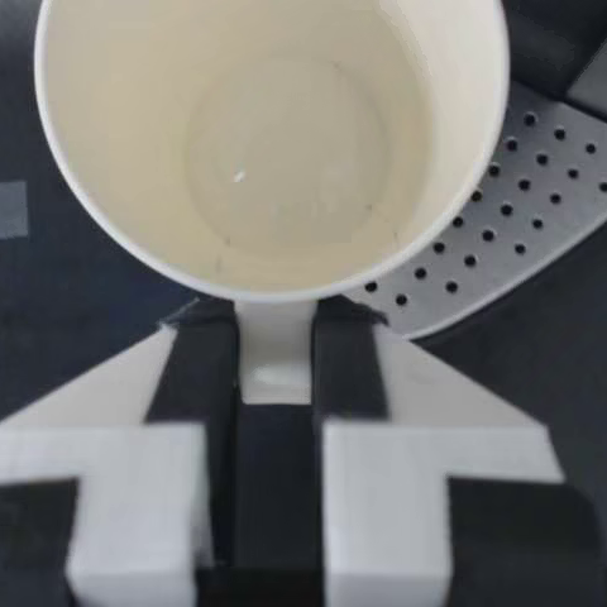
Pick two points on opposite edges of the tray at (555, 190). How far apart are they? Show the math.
True size ≈ 7.6 cm
Opposite edges: (423, 336), (595, 119)
Size in pixels = √((595 − 423)² + (336 − 119)²) = 277 px
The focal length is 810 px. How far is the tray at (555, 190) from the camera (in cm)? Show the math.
Depth = focal length × true size ÷ size in pixels = 810 × 7.6 ÷ 277 = 22.2 cm
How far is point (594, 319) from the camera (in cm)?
25.0
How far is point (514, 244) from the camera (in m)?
0.221
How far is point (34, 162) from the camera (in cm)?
26.9
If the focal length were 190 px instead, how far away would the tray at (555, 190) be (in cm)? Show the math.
Depth = focal length × true size ÷ size in pixels = 190 × 7.6 ÷ 277 = 5.2 cm
